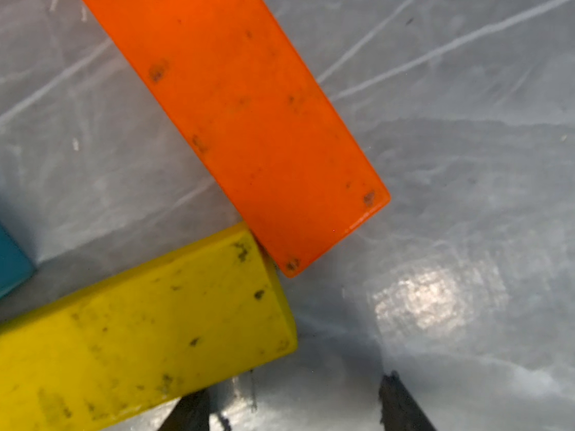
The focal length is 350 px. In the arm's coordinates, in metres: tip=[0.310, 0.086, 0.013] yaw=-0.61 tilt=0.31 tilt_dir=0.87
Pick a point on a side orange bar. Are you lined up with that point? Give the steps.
Side orange bar: at (209, 75)
Where the gripper would land: (299, 387)
Offset right in the picture ≈ -0.019 m
Offset up in the picture ≈ 0.078 m
Picture right, in the arm's axes = (cos(yaw), sin(yaw)) = (cos(-0.61), sin(-0.61)) = (0.820, -0.573)
Picture up, in the arm's axes = (-sin(yaw), cos(yaw)) = (0.573, 0.820)
Move = offset right × picture right + offset up × picture up = -0.019 × (0.820, -0.573) + 0.078 × (0.573, 0.820) = (0.029, 0.075) m
Target = tip + move = (0.310, 0.086) + (0.029, 0.075) = (0.339, 0.161) m
Distance to move = √(0.029² + 0.075²) = 0.080 m
Lined up (within 0.02 m)? 0.080 ≥ 0.02, so no
